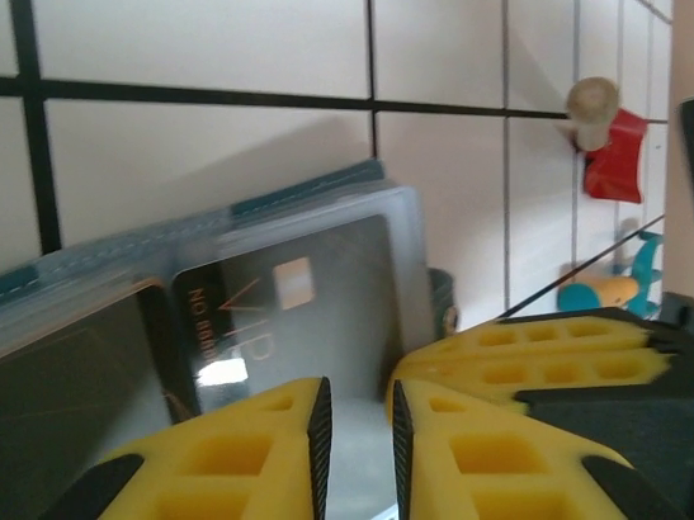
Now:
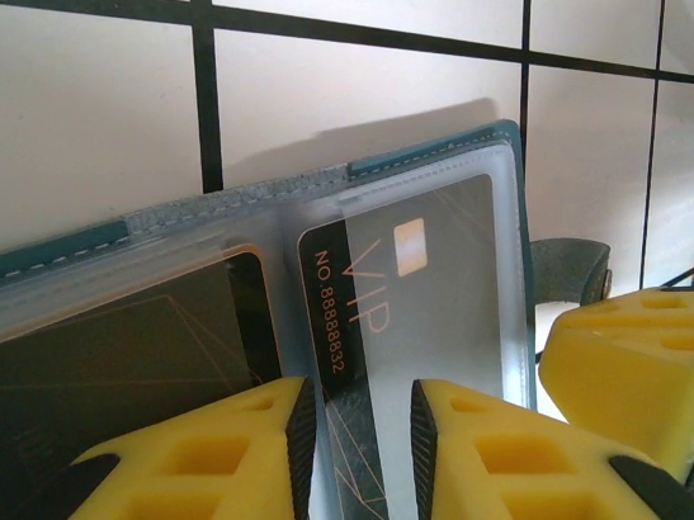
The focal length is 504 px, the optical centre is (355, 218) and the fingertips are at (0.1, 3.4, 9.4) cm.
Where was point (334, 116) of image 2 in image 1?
[176, 169]
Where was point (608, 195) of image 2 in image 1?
[467, 221]
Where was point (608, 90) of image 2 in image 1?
[460, 129]
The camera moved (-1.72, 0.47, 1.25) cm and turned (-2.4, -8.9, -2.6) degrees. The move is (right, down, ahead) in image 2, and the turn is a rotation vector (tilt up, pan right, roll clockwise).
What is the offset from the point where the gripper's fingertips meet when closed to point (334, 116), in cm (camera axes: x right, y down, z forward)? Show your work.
In image 1: (176, 169)
Lens distortion: small
Without the rotation = (176, 169) rotated by (2.4, 8.9, 2.6) degrees = (262, 144)
Parallax in x = 262 − 334 = -72 px
Pixels from centre = 262 − 355 = -93 px
Depth = (focal length × move right − pixels from centre × move ahead) ÷ parallax = (504 × (-1.72) − (-93) × 1.25) ÷ (-72) = (-866.88 − (-116.25)) ÷ (-72) = -750.63 ÷ (-72) = 10.4 cm
Right of the camera = (x − centre x) × depth ÷ focal length = (334 − 355) × 10.4 ÷ 504 = -0.4 cm
Down from the camera = (y − centre y) × depth ÷ focal length = (116 − 218) × 10.4 ÷ 504 = -2.1 cm
From the fingertips = (right, down, depth) − fingertips = (-0.4, -2.1, 10.4) − (0.1, 3.4, 9.4) = (-0.5, -5.5, 1.0) cm
If I closed now, would that point be between the fingertips? no
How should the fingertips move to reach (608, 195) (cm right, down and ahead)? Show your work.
In image 1: (467, 221)
Lens distortion: small
Without the rotation = (467, 221) rotated by (2.4, 8.9, 2.6) degrees = (553, 207)
Parallax in x = 553 − 608 = -55 px
Pixels from centre = 553 − 355 = 198 px
Depth = (focal length × move right − pixels from centre × move ahead) ÷ parallax = (504 × (-1.72) − 198 × 1.25) ÷ (-55) = (-866.88 − 247.5) ÷ (-55) = -1114.38 ÷ (-55) = 20.3 cm
Right of the camera = (x − centre x) × depth ÷ focal length = (608 − 355) × 20.3 ÷ 504 = 10.2 cm
Down from the camera = (y − centre y) × depth ÷ focal length = (195 − 218) × 20.3 ÷ 504 = -0.9 cm
From the fingertips = (right, down, depth) − fingertips = (10.2, -0.9, 20.3) − (0.1, 3.4, 9.4) = (10.1, -4.3, 10.9) cm
If I closed now, would that point be between the fingertips? no
